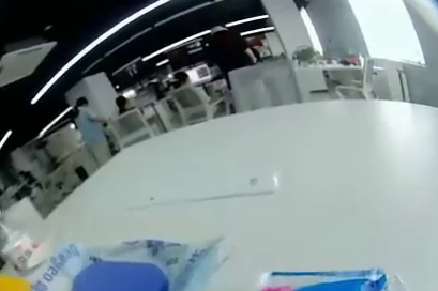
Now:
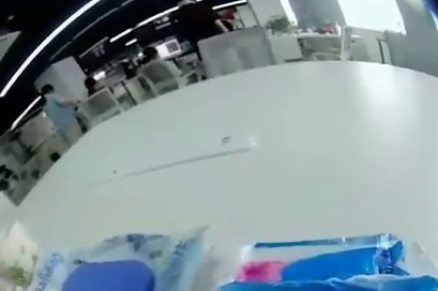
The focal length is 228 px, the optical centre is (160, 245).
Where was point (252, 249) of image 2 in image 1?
[269, 276]
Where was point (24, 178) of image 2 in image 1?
[47, 187]
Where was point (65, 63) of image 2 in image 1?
[97, 78]
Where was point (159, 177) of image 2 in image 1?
[193, 208]
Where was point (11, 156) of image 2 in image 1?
[36, 164]
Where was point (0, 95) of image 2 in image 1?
[31, 102]
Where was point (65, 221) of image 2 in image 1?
[102, 238]
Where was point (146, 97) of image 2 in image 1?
[174, 122]
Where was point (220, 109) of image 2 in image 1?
[248, 147]
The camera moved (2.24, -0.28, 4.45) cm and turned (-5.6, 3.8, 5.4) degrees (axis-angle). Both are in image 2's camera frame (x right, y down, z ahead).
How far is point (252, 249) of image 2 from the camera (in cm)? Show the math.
Match in image 1: (269, 276)
Lens distortion: too large to triangulate
Estimated depth ≈ 16.1 cm
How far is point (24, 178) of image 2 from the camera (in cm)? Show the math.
Match in image 1: (47, 187)
Lens distortion: too large to triangulate
Estimated depth ≈ 402.8 cm
